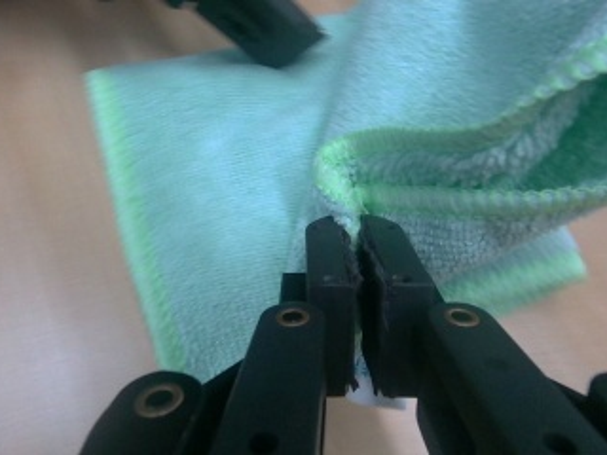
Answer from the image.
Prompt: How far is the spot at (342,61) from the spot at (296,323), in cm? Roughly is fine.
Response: 12

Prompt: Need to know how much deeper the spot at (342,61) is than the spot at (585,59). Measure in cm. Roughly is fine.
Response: 7

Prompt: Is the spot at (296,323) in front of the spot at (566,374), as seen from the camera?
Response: yes

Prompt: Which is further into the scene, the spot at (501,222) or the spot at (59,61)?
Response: spot at (59,61)

